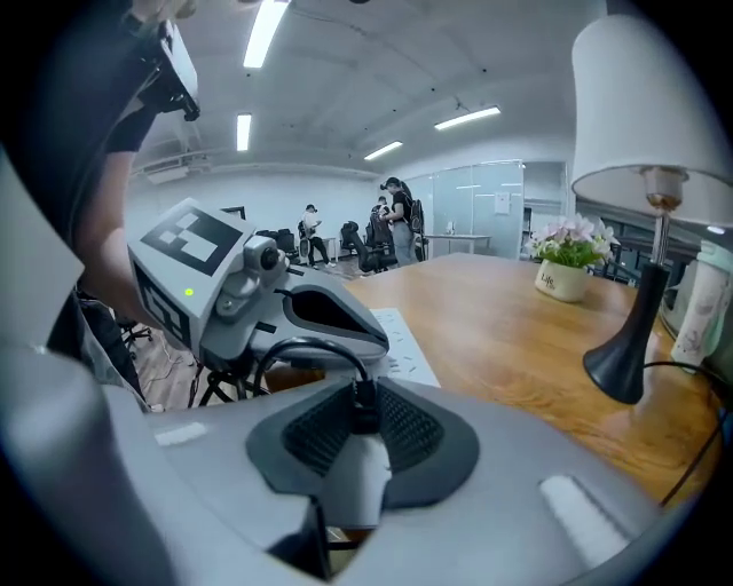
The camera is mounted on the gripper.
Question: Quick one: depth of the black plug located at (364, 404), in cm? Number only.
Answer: 10.0

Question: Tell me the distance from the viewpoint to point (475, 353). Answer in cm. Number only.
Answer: 18.4

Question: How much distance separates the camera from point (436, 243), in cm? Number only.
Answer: 398.5

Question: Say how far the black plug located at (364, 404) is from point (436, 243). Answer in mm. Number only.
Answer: 4437

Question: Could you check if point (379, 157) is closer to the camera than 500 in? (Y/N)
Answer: Y

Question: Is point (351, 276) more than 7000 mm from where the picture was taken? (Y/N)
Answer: N

